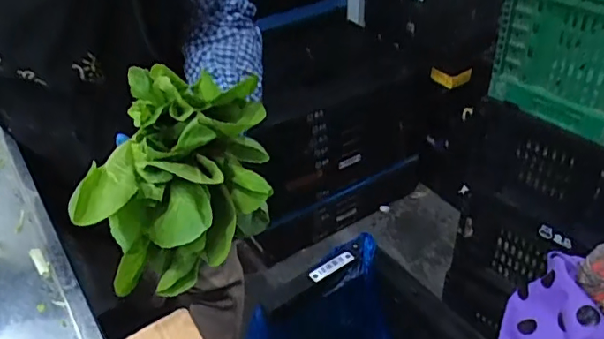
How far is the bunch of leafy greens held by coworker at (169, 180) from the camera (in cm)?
45.7
